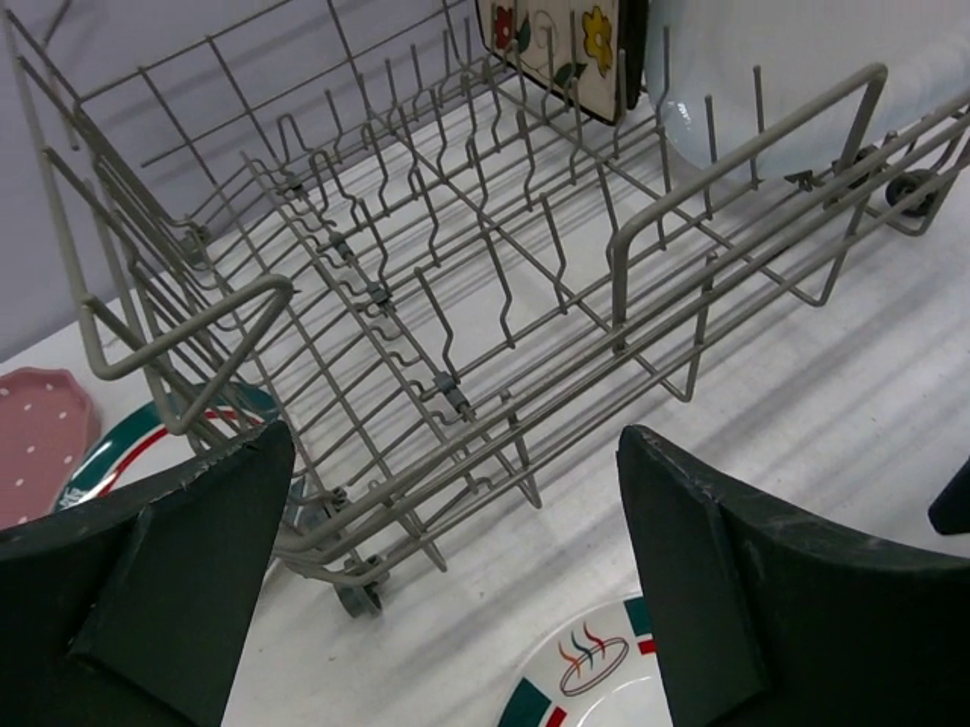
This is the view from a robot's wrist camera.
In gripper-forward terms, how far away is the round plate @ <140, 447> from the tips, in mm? Roughly 158 millimeters.
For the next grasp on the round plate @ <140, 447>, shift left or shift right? Left.
